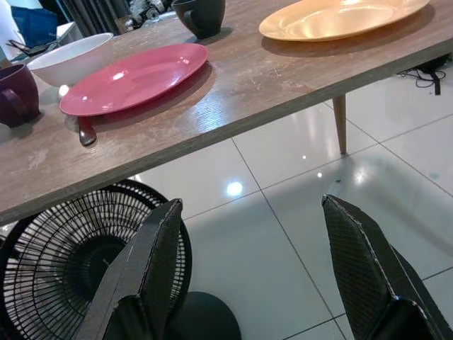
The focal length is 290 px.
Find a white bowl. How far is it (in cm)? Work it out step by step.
Location: (64, 66)
Edges: (40, 77), (111, 45)
Size in pixels = √((111 − 40)² + (77 − 45)²) = 78 px
Real size ≈ 12.1 cm
Distance = focal length × real size ÷ size in pixels = 290 × 12.1 ÷ 78 = 45.0 cm
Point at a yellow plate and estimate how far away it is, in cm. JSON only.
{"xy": [307, 20], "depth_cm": 40.8}
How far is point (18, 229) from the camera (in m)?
0.429
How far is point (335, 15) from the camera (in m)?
0.393
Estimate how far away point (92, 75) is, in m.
0.435
